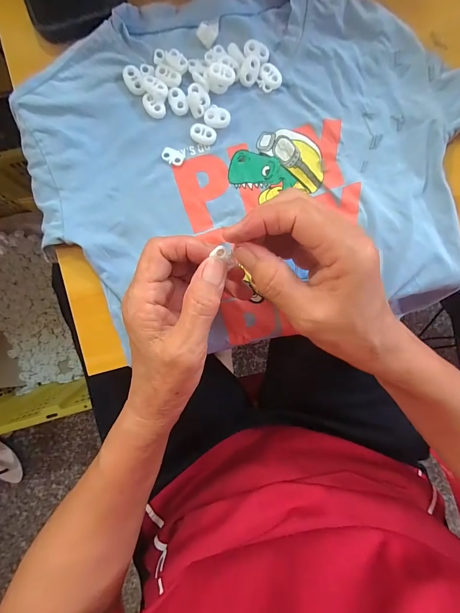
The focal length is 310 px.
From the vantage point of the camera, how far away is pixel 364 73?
0.277 metres

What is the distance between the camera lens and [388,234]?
275mm

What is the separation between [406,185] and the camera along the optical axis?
0.913 feet

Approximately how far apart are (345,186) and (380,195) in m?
0.033

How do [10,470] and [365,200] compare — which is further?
[10,470]

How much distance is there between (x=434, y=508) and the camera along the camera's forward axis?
1.130 ft

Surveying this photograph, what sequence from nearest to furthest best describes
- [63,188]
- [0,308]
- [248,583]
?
[248,583] < [63,188] < [0,308]

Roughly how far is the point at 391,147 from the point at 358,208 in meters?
0.065

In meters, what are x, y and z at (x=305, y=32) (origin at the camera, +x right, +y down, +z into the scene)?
(0.067, -0.243, 0.275)

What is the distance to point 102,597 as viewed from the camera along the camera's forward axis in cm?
24.6

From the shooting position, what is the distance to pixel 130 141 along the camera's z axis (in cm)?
26.8

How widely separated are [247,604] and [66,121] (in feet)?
1.231

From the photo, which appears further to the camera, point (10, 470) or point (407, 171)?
point (10, 470)

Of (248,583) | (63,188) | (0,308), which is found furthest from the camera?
(0,308)

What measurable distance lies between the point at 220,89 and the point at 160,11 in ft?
0.275

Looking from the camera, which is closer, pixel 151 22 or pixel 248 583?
pixel 248 583

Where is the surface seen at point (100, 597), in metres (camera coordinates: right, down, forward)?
(-0.103, 0.231, 0.246)

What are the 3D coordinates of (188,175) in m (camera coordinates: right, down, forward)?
(-0.036, -0.114, 0.271)

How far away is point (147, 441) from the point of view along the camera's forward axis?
22.6 cm

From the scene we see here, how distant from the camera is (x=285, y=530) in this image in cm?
24.3

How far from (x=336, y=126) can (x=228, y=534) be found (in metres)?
0.374

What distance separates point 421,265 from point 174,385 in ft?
0.771

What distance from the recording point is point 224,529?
280 millimetres
